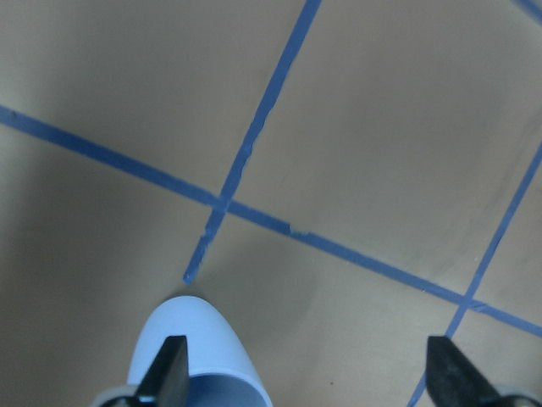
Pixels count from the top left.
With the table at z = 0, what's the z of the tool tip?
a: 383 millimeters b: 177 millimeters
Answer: b: 177 millimeters
